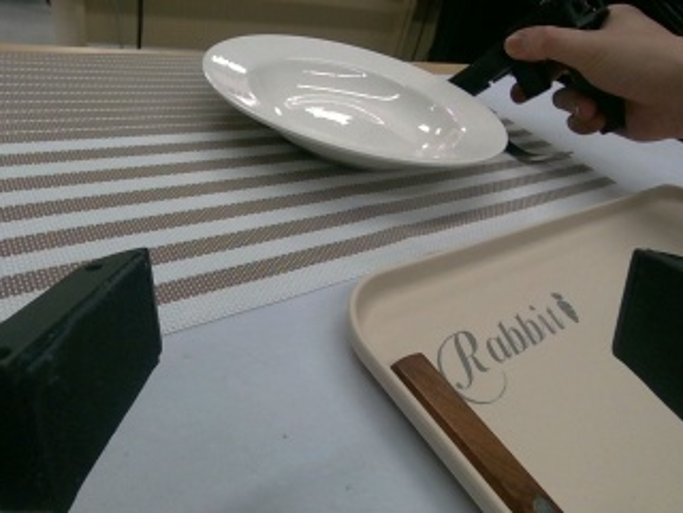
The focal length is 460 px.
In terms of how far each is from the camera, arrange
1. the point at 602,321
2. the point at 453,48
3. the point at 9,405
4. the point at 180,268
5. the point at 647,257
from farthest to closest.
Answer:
the point at 453,48 > the point at 602,321 > the point at 180,268 > the point at 647,257 > the point at 9,405

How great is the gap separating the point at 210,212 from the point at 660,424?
21.9cm

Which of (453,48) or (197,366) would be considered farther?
(453,48)

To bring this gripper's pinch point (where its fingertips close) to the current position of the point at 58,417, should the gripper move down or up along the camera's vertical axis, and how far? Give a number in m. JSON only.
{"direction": "down", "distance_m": 0.020}

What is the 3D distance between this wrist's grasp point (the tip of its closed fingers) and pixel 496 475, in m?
0.078

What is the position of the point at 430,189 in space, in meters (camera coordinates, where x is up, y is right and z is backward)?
(0.045, 0.059, -0.308)

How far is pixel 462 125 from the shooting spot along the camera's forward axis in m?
0.343

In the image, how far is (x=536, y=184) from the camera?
35.9cm

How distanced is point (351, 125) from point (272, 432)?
0.252 m

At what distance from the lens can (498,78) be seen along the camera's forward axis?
38.8cm

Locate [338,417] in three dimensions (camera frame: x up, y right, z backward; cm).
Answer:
(-5.5, -0.1, -15.8)

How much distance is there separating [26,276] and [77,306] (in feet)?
0.431

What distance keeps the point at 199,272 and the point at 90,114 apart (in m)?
0.156

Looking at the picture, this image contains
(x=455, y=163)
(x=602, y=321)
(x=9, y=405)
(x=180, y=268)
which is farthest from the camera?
(x=455, y=163)

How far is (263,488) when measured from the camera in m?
0.134

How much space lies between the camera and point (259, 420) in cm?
15.0

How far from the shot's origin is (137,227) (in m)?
0.207

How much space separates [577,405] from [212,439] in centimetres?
14.2

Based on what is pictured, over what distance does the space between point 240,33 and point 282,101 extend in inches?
54.54

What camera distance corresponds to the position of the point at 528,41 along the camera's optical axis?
1.132 ft

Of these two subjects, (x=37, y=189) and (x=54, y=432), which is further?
(x=37, y=189)

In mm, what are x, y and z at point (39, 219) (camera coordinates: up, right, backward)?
(16, -130, -197)

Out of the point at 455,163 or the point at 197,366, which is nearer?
the point at 197,366

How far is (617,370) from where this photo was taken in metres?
0.208

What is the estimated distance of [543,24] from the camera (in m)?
0.351

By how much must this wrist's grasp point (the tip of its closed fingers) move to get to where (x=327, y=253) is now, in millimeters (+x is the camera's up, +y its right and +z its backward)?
(4, -16, -116)

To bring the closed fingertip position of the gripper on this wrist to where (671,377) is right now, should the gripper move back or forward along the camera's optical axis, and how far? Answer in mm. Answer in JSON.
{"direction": "back", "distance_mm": 28}
